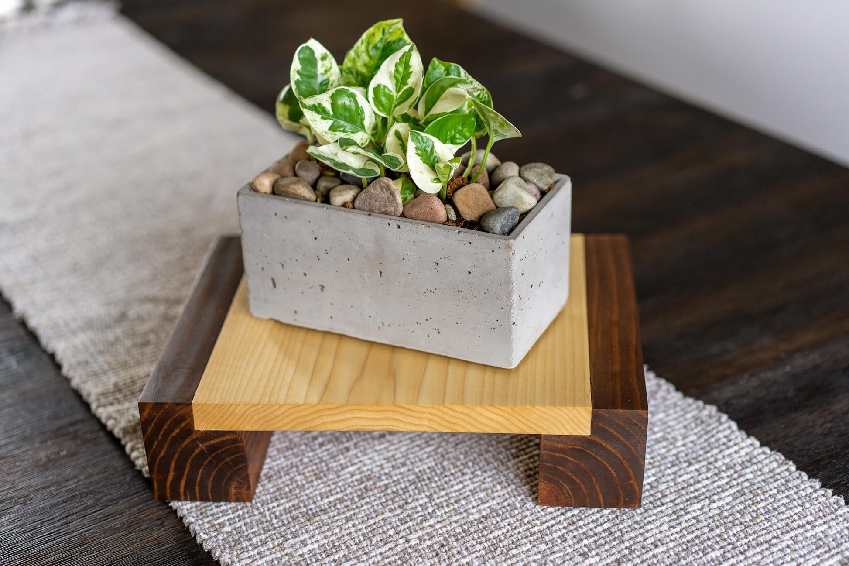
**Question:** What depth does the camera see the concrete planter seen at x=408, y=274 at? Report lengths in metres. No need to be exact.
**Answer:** About 0.69m from the camera.

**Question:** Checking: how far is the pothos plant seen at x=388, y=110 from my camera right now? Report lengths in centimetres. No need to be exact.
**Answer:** That's 69cm.

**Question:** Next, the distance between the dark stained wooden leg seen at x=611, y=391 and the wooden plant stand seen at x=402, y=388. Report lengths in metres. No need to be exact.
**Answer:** Around 0.11m, point to point.

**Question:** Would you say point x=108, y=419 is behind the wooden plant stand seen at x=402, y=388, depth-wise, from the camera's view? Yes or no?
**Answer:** Yes

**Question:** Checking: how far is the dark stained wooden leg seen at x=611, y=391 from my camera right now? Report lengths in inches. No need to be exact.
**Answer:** About 27in.

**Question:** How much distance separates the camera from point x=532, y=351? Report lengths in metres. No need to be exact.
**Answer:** About 0.71m.

